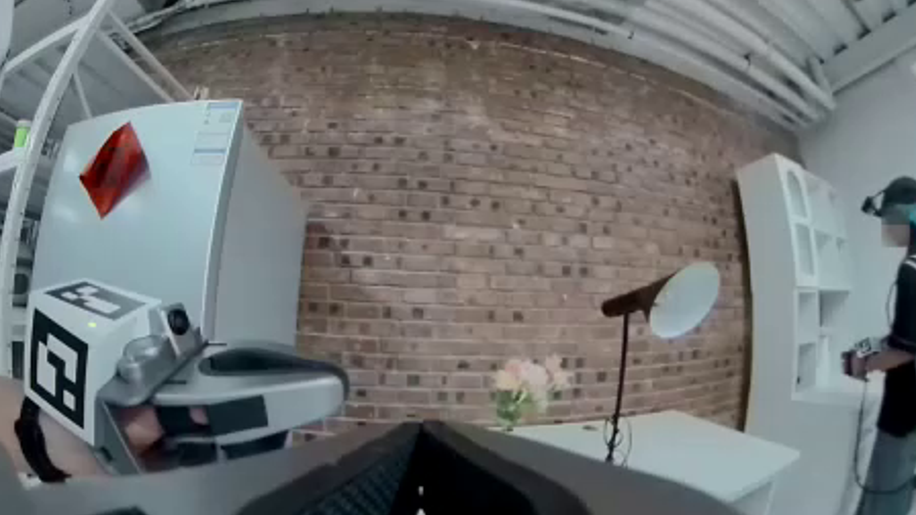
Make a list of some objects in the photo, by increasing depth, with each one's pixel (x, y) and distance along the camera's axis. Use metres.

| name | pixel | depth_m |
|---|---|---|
| black desk lamp | [673, 305] | 0.444 |
| flower bouquet | [524, 389] | 0.623 |

